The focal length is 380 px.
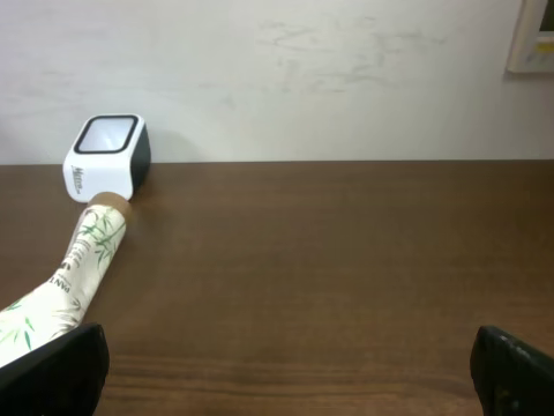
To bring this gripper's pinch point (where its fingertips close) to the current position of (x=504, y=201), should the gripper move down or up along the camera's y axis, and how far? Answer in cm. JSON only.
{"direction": "up", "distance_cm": 4.3}

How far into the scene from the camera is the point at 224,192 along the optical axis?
53.7 cm

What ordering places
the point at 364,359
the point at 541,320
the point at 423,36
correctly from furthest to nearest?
the point at 423,36 > the point at 541,320 > the point at 364,359

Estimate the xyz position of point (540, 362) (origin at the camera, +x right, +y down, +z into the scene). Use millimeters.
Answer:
(51, 30, 71)

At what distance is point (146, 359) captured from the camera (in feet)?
0.967

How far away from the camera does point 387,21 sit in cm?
52.5

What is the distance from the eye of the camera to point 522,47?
531mm

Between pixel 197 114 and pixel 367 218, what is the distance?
0.319 m

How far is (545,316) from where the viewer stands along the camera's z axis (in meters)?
0.319

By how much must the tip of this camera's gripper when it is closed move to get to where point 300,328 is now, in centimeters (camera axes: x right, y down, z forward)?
(1.8, 6.7, 22.1)

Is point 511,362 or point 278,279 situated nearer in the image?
point 511,362

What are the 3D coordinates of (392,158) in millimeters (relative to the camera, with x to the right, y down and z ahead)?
(197, -83, 628)

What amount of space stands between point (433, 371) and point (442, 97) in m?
0.442

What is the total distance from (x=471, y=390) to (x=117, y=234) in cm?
35.2

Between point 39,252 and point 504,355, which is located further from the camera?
point 39,252

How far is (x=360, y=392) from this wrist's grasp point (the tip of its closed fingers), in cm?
20.2

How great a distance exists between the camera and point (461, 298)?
34.1 cm

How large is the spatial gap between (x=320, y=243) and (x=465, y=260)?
15.5 centimetres

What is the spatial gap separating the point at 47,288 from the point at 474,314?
35.9 cm

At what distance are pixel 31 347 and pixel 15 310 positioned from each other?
0.034 metres

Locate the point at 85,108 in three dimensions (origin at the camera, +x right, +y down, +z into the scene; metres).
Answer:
(-0.303, -0.159, 0.600)

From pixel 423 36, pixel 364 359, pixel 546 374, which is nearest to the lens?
pixel 546 374

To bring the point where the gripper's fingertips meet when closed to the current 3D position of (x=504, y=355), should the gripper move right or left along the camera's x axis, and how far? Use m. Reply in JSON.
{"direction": "right", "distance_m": 0.047}

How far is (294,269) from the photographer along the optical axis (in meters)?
0.385

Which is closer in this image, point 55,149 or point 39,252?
point 39,252

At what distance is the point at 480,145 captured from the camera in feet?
2.001

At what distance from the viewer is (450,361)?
0.284 m
